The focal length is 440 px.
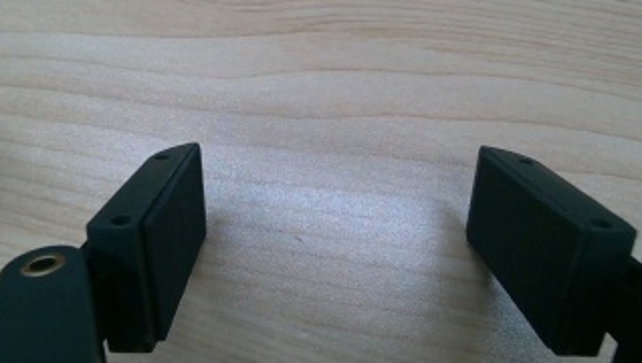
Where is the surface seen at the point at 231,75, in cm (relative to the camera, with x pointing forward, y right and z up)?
(12.5, -2.6, 3.1)

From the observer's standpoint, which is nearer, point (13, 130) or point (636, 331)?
point (636, 331)

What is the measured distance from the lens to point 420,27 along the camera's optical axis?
13.7 centimetres

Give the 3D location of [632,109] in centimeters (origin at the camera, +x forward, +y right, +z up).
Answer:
(12.6, 8.8, 2.0)

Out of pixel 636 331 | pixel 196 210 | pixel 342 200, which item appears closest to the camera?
pixel 636 331

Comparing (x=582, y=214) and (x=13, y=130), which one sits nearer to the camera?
(x=582, y=214)

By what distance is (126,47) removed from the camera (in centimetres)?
12.8

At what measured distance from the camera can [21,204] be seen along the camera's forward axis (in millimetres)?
105

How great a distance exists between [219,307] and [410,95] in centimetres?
7.6

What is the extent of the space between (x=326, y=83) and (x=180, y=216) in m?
0.065

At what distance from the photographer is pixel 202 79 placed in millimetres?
124

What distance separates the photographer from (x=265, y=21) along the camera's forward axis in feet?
0.444

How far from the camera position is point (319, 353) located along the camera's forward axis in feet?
0.309

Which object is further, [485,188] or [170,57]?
[170,57]

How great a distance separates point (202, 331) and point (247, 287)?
0.043 feet

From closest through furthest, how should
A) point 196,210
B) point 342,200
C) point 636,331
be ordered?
point 636,331, point 196,210, point 342,200

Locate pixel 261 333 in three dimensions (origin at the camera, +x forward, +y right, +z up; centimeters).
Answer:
(9.6, -1.3, -3.3)

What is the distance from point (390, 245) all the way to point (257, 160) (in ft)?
0.130

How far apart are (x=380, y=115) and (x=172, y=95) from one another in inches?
2.31

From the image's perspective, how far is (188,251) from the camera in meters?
0.082

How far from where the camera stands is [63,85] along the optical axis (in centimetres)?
12.1

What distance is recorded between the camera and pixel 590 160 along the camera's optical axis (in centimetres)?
11.8

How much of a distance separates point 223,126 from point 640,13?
0.456 ft
